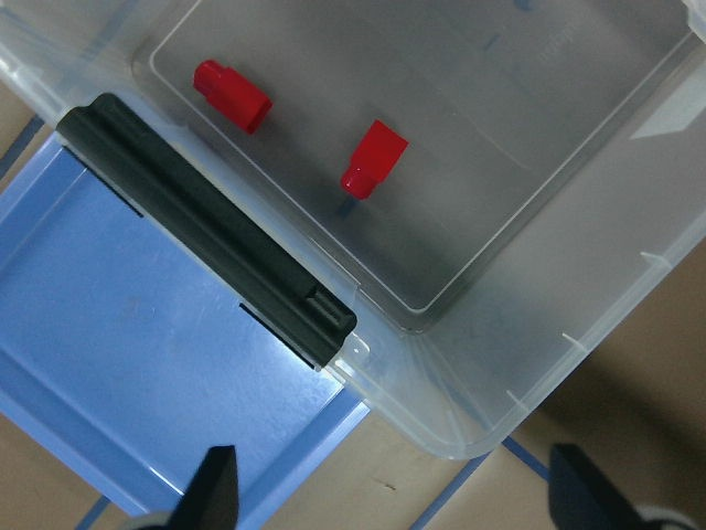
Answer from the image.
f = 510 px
How far does the spot at column 602, row 352 lie from the point of view of this shot? Use millimeters. Tell me briefly. Roughly 452 mm from the viewpoint.
Work out how far the tray seen at column 132, row 331 is from the camera's viewpoint. Use millimeters. Tell me briefly. 436 mm.
